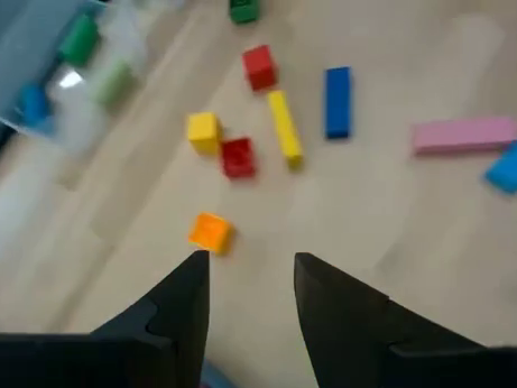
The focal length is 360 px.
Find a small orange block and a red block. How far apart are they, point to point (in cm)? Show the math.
Small orange block: pixel (210, 234), depth ≈ 33.8 cm
Red block: pixel (259, 66), depth ≈ 37.0 cm
Difference across the image ≈ 17.7 cm
Depth difference = 37.0 − 33.8 = 3.2 cm
Distance = √(difference across the image² + depth difference²) = √(17.7² + 3.2²) = 18.0 cm
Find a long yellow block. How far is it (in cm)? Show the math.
Pixel: (285, 125)
Edge pixels: (274, 90), (297, 167)
Span in pixels = √((297 − 274)² + (167 − 90)²) = 80 px
Real span ≈ 8.1 cm
Depth = focal length × real span ÷ span in pixels = 360 × 8.1 ÷ 80 = 36.5 cm
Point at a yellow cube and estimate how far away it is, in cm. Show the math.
Pixel: (202, 125)
Edge pixels: (204, 112), (204, 153)
Span in pixels = 153 − 112 = 41 px
Real span ≈ 4.1 cm
Depth = focal length × real span ÷ span in pixels = 360 × 4.1 ÷ 41 = 36.0 cm
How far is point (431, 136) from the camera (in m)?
0.31
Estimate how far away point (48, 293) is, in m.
0.40
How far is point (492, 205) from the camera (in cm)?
29.5
